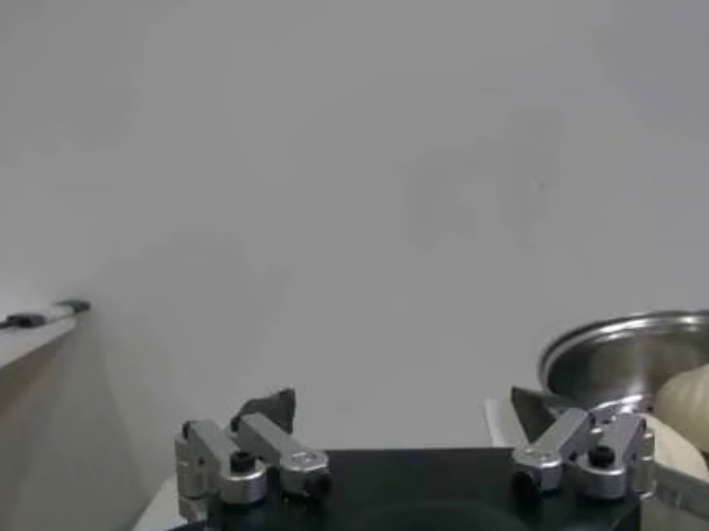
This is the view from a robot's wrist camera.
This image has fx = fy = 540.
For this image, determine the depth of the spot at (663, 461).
30.2 cm, roughly.
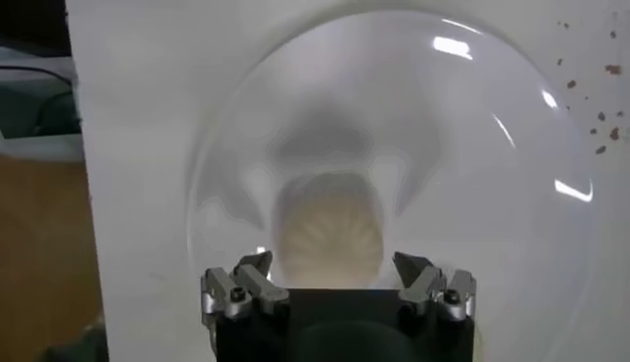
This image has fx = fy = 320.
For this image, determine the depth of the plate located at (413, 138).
26.2 cm, roughly.
